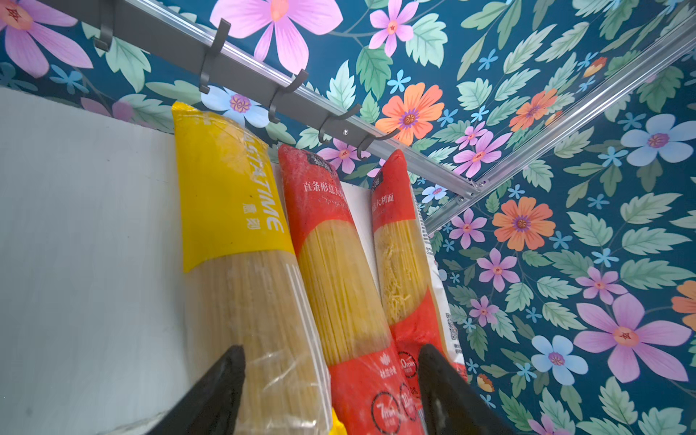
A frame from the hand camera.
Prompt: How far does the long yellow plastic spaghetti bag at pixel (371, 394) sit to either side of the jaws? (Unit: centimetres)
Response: right by 2.5

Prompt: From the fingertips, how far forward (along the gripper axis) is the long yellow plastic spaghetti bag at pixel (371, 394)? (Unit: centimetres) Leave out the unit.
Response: 3.3

